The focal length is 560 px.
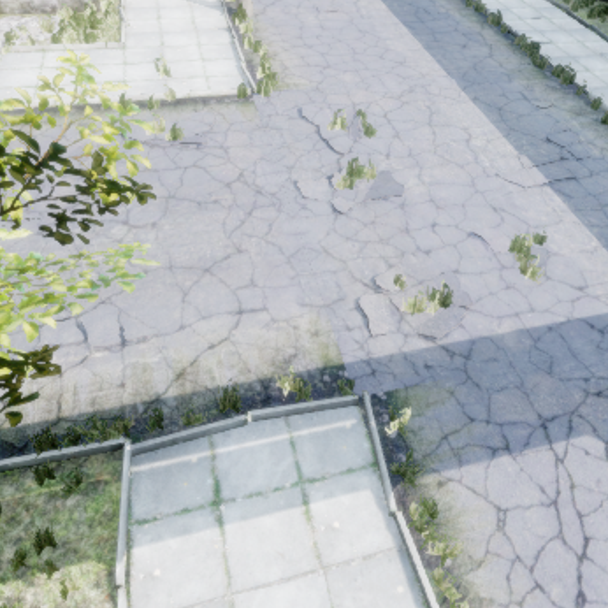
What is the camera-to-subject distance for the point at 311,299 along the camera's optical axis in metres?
9.18

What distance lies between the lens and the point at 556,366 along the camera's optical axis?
840 cm

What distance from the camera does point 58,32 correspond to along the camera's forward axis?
49.3 ft

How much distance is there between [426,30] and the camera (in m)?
16.9

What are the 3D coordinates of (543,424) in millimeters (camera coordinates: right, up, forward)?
(3318, -1624, 7757)

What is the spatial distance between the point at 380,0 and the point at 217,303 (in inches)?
582

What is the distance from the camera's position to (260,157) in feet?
38.9

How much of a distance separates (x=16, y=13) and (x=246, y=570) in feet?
55.9

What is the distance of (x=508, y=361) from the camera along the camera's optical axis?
8.44 metres

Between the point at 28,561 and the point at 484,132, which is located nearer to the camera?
the point at 28,561

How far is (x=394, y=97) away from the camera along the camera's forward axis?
546 inches

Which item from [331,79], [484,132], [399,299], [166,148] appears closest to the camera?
[399,299]

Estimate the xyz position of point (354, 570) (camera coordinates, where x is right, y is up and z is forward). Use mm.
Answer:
(578, -2897, 6545)

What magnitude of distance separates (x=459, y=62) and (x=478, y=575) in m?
13.7

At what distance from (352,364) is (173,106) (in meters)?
8.29

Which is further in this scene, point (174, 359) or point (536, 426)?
point (174, 359)

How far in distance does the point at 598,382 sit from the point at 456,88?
925 cm

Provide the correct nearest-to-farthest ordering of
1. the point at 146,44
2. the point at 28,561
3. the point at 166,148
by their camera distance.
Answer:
the point at 28,561, the point at 166,148, the point at 146,44

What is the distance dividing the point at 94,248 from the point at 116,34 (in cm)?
845

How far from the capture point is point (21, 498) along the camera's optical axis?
7.03 meters

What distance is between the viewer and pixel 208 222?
10378 mm

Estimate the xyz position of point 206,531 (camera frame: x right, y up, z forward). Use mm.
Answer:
(-1081, -2539, 6803)
